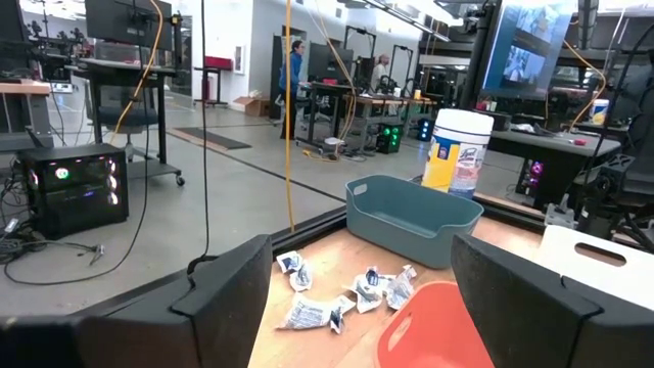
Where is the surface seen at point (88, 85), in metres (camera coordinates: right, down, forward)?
(-1.721, -0.730, 2.333)

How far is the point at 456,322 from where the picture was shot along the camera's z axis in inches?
11.71

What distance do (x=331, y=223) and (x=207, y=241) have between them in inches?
65.09

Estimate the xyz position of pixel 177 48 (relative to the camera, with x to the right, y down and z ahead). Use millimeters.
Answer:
(-1147, -1046, 2469)

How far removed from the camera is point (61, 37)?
12.724 ft

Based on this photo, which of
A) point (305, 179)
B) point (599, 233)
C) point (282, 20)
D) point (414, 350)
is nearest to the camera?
point (414, 350)

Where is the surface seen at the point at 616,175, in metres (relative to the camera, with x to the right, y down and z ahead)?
(0.491, -0.021, 0.560)

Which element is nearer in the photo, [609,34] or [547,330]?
[547,330]

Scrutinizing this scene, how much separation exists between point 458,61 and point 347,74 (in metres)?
1.821

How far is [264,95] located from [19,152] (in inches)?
157.56

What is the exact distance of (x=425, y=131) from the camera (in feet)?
17.624

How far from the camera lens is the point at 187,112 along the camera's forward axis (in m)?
5.131

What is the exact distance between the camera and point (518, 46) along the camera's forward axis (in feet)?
3.319

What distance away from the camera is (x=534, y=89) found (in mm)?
1269

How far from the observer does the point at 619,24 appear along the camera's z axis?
374.9 centimetres

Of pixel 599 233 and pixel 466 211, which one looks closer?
pixel 466 211

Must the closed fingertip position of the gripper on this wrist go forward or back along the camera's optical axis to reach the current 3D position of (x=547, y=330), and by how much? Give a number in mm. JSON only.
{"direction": "back", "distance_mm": 44}

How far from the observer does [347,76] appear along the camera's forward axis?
4.070 meters

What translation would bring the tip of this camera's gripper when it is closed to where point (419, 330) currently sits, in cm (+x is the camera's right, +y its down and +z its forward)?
(7.0, 10.9, 18.5)

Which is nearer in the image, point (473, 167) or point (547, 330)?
point (547, 330)

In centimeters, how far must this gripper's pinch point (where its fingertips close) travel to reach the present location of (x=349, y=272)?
34.4

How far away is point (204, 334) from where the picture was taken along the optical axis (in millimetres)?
64

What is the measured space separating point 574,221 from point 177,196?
2549 millimetres

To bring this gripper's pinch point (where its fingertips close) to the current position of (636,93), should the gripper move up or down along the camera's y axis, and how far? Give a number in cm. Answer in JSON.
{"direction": "up", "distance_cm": 18.2}

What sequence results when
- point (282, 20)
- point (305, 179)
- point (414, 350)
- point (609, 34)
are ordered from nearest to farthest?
point (414, 350) → point (305, 179) → point (609, 34) → point (282, 20)

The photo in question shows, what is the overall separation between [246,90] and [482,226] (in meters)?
5.208

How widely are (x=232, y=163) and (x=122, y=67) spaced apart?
1.384 meters
